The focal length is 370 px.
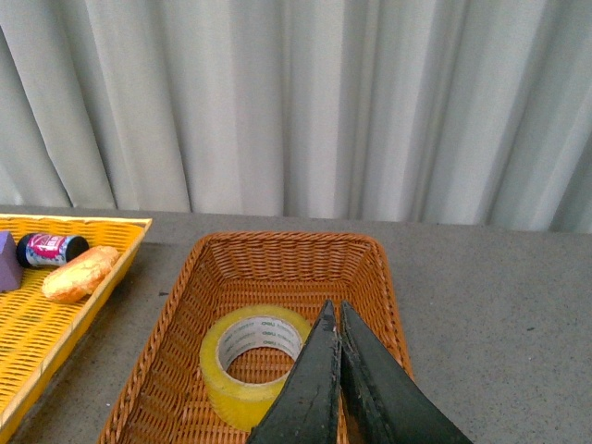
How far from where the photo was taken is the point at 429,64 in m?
0.520

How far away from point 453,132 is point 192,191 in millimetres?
457

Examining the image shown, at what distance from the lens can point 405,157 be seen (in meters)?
0.592

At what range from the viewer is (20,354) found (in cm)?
40.3

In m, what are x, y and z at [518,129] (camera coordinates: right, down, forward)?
(0.363, -0.158, 0.599)

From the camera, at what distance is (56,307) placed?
1.516ft

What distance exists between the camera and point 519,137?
60.2 centimetres

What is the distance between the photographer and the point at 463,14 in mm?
514

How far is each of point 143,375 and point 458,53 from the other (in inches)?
23.05

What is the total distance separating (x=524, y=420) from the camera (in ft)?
1.134

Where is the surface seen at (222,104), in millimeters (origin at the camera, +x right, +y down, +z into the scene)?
(-113, -186, 559)

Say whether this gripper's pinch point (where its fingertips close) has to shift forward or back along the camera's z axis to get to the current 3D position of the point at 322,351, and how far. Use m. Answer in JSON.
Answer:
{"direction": "back", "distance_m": 0.024}

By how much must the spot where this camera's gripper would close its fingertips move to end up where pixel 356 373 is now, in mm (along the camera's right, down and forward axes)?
(4, 8, -25)

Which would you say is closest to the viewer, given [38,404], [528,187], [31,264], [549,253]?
[38,404]

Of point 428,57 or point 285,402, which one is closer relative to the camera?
point 285,402

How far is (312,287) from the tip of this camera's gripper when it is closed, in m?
0.389

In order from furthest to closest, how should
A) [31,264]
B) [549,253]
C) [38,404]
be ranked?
[549,253] > [31,264] > [38,404]

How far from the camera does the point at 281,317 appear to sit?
0.373m

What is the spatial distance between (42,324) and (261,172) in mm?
371

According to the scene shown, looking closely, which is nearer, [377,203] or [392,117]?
[392,117]

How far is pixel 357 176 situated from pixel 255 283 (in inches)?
11.16

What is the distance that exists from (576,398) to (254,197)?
19.90 inches

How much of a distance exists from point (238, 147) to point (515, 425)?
0.502 metres

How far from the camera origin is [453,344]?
421mm

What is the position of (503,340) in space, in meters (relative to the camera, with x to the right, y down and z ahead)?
(0.241, 0.133, 0.425)

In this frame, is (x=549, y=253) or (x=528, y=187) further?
(x=528, y=187)

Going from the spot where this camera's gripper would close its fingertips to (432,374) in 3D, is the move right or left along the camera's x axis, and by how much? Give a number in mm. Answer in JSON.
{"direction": "right", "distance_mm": 136}
